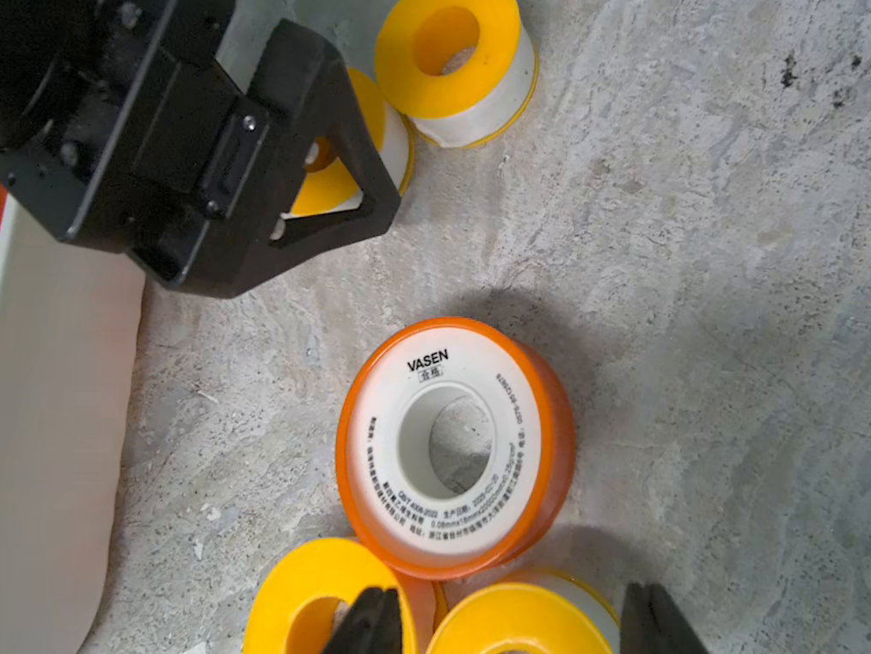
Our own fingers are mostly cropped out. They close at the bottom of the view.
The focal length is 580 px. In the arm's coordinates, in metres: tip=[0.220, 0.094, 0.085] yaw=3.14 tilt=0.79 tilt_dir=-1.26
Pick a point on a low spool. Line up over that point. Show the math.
Low spool: pixel (535, 613)
Where the gripper would land: (585, 552)
Offset right in the image ≈ -0.010 m
Offset up in the image ≈ -0.012 m
Image right, in the arm's axes = (cos(yaw), sin(yaw)) = (cos(3.14), sin(3.14)) = (-1.000, 0.002)
Image up, in the arm's axes = (-sin(yaw), cos(yaw)) = (-0.002, -1.000)
Move = offset right · image right + offset up · image up = -0.010 · (-1.000, 0.002) + (-0.012) · (-0.002, -1.000) = (0.010, 0.012) m
Goal = tip + move = (0.220, 0.094) + (0.010, 0.012) = (0.230, 0.106) m
Distance to move = √(0.010² + 0.012²) = 0.016 m
Lined up before the move (within 0.02 m)? 0.016 < 0.02, so yes
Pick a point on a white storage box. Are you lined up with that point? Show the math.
White storage box: pixel (19, 606)
Where the gripper would land: (585, 552)
Offset right in the image ≈ -0.173 m
Offset up in the image ≈ -0.018 m
Image right, in the arm's axes = (cos(yaw), sin(yaw)) = (cos(3.14), sin(3.14)) = (-1.000, 0.002)
Image up, in the arm's axes = (-sin(yaw), cos(yaw)) = (-0.002, -1.000)
Move = offset right · image right + offset up · image up = -0.173 · (-1.000, 0.002) + (-0.018) · (-0.002, -1.000) = (0.173, 0.018) m
Goal = tip + move = (0.220, 0.094) + (0.173, 0.018) = (0.393, 0.112) m
Distance to move = √(0.173² + 0.018²) = 0.174 m
Lined up (within 0.02 m)? 0.174 ≥ 0.02, so no
